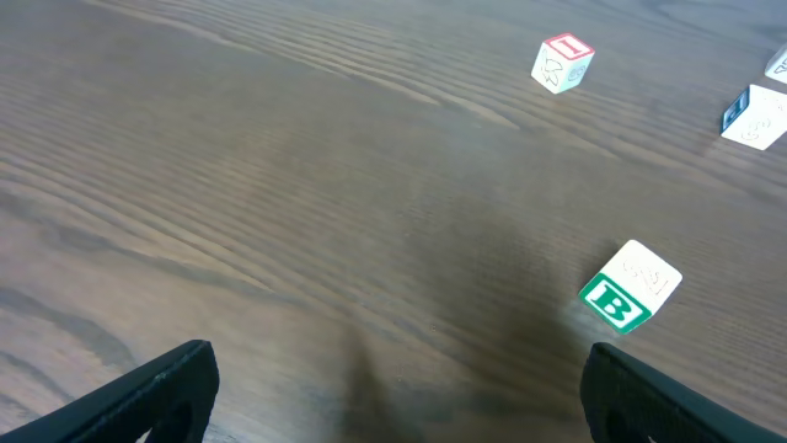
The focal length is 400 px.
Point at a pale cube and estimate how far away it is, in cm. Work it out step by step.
Location: (563, 57)
Endpoints: (539, 52), (583, 74)
Span in pixels = √((583 − 539)² + (74 − 52)²) = 49 px
True span ≈ 3.9 cm
Depth = focal length × true span / span in pixels = 400 × 3.9 / 49 = 31.8 cm
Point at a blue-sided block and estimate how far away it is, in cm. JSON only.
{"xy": [739, 105], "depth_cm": 29.0}
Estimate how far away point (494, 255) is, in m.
0.230
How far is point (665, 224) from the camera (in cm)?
25.0
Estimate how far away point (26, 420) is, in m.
0.172
